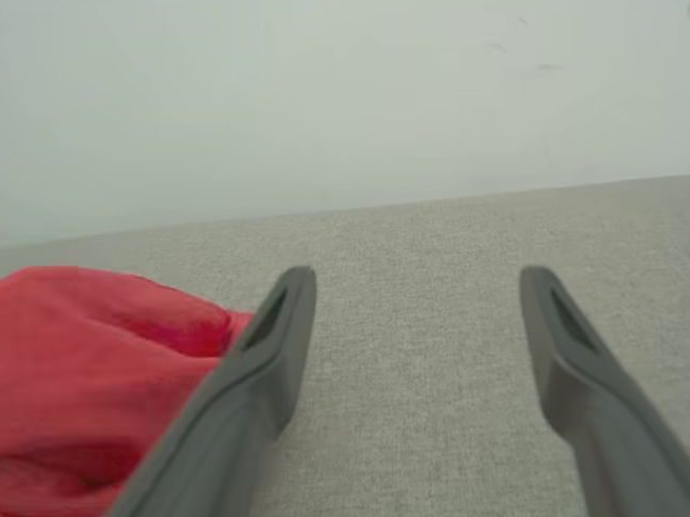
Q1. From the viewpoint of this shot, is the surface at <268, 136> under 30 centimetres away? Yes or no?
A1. no

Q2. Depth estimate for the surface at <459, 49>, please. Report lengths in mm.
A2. The camera is 530 millimetres from the surface at <459, 49>.

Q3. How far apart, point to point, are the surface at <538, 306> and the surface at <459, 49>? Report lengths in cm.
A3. Just about 50 centimetres.

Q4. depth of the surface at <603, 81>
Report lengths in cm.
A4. It's 53 centimetres away.

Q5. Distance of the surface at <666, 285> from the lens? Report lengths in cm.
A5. Its depth is about 29 centimetres.

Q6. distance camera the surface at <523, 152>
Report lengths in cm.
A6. Looks like 58 centimetres.

